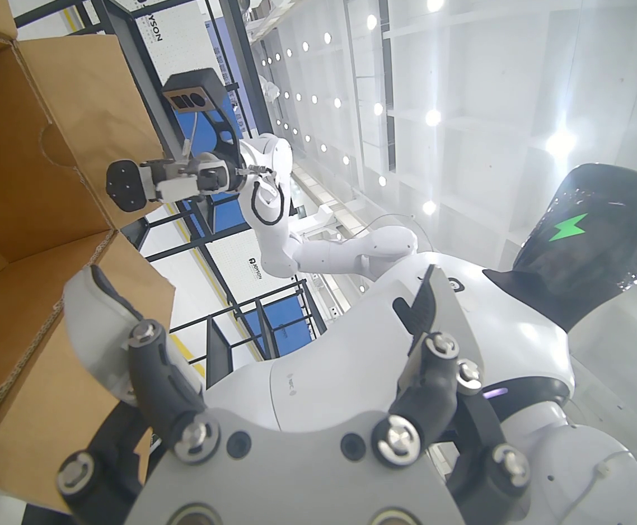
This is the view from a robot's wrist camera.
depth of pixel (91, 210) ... 31.2 cm
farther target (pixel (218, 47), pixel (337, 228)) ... Pixel (337, 228)
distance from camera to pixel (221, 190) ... 34.2 cm
